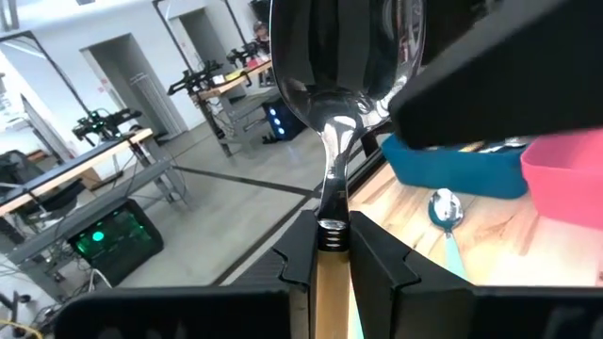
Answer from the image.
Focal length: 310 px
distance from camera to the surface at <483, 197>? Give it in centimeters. Estimated at 37.3 centimetres.
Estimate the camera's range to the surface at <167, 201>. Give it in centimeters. Maybe 331.8 centimetres.
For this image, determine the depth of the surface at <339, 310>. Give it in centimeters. I'd estimate 9.7 centimetres.
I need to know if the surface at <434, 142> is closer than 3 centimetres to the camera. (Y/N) N
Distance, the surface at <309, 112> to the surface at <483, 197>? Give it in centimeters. 35.3 centimetres
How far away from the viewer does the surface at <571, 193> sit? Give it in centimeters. Approximately 27.5 centimetres.
